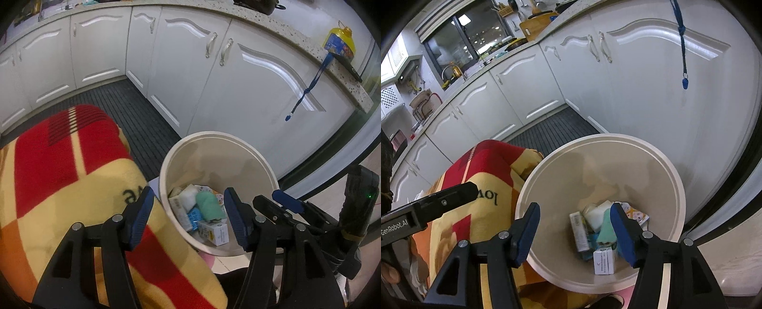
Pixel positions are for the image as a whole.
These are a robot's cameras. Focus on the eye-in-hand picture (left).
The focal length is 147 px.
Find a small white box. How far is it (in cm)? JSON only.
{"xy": [215, 232], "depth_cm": 29.5}
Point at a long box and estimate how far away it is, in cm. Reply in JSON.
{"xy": [179, 211], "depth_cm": 37.2}
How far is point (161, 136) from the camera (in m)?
0.857
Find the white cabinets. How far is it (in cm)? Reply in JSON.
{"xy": [237, 95], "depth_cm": 43.8}
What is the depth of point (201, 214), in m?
0.383
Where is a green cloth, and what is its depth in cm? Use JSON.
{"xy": [209, 207], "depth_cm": 37.3}
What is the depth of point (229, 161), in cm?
38.5
